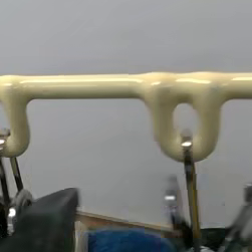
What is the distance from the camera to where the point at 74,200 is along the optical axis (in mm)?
99

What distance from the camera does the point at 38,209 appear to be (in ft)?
0.280

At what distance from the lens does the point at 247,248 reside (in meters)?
0.097

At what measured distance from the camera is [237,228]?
107 millimetres

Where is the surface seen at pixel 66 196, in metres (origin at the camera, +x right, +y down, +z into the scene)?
(-0.015, 0.018, 0.098)

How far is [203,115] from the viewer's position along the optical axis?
0.360ft

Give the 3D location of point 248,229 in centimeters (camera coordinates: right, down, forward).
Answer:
(3.0, 2.6, 9.6)

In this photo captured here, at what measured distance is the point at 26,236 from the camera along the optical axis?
7.5 centimetres

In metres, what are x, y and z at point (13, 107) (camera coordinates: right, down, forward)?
(-0.034, -0.005, 0.121)

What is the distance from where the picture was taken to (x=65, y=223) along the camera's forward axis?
83 millimetres

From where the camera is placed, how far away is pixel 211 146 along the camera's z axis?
0.118 m

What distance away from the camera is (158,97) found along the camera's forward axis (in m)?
0.107
